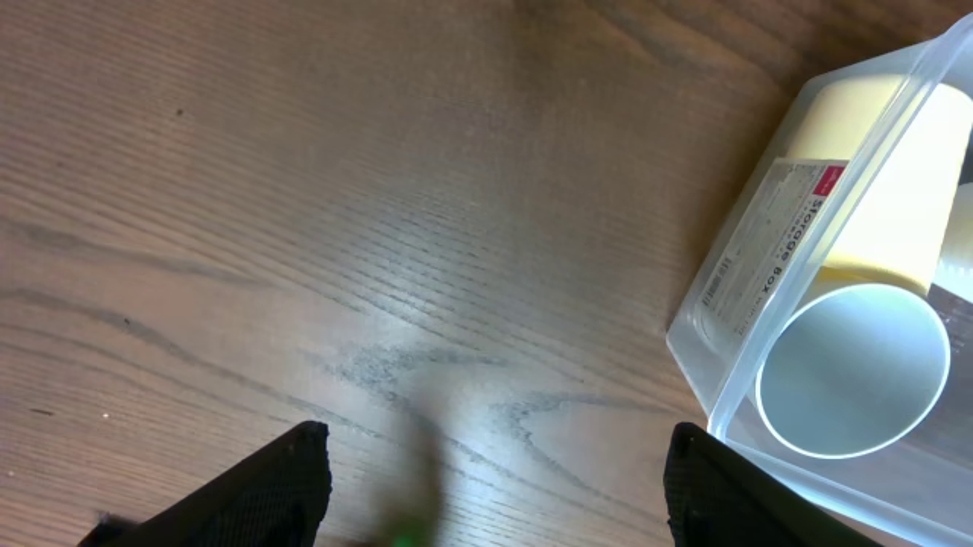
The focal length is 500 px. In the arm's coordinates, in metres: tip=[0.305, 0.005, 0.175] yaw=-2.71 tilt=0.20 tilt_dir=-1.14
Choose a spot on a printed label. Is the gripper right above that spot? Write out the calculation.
Printed label: at (732, 287)
Spot straight below the gripper: (488, 251)
Error right in the picture ≈ 0.112 m
Error up in the picture ≈ -0.004 m
Picture right, in the arm's axes = (cos(yaw), sin(yaw)) = (cos(-2.71), sin(-2.71)) = (-0.908, -0.418)
Picture up, in the arm's axes = (-sin(yaw), cos(yaw)) = (0.418, -0.908)
Move = error right × picture right + error up × picture up = 0.112 × (-0.908, -0.418) + (-0.004) × (0.418, -0.908) = (-0.103, -0.043) m
Target = tip + move = (0.305, 0.005) + (-0.103, -0.043) = (0.202, -0.038) m
Distance to move = √((-0.103)² + (-0.043)²) = 0.112 m
Lined up (within 0.02 m)? 0.112 ≥ 0.02, so no
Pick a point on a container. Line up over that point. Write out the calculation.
Container: at (900, 488)
Spot straight below the gripper: (488, 251)
Error right in the picture ≈ 0.264 m
Error up in the picture ≈ -0.150 m
Picture right, in the arm's axes = (cos(yaw), sin(yaw)) = (cos(-2.71), sin(-2.71)) = (-0.908, -0.418)
Picture up, in the arm's axes = (-sin(yaw), cos(yaw)) = (0.418, -0.908)
Move = error right × picture right + error up × picture up = 0.264 × (-0.908, -0.418) + (-0.150) × (0.418, -0.908) = (-0.302, 0.026) m
Target = tip + move = (0.305, 0.005) + (-0.302, 0.026) = (0.003, 0.031) m
Distance to move = √((-0.302)² + 0.026²) = 0.303 m
Already lined up (within 0.02 m)? 0.303 ≥ 0.02, so no
